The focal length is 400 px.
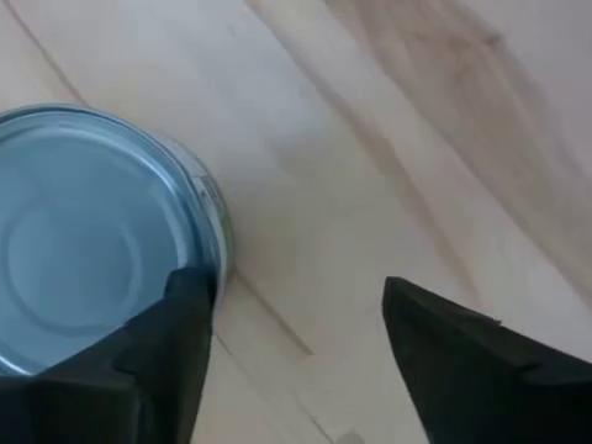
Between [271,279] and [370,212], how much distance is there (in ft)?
0.126

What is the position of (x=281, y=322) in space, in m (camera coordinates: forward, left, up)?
(0.135, 0.005, -0.034)

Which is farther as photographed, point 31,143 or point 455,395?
point 31,143

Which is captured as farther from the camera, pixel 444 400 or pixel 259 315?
pixel 259 315

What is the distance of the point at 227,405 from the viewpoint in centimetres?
13.8

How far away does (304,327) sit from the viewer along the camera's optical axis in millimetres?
135

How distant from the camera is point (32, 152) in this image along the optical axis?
96 mm

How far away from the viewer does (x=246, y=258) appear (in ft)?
0.431

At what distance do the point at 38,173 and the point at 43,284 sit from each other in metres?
0.030

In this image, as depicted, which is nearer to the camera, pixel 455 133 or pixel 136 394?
pixel 136 394

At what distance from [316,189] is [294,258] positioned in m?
0.024

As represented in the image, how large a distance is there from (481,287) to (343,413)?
2.47 inches

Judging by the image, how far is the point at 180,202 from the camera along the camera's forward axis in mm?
100

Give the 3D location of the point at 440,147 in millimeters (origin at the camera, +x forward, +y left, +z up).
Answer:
(127, -44, 23)

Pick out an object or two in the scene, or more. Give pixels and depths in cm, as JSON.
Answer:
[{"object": "blue-topped tin", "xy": [64, 234], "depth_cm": 10.2}]

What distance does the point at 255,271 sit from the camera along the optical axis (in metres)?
0.132

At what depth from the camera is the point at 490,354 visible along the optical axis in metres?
0.067

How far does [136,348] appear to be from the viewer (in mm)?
63
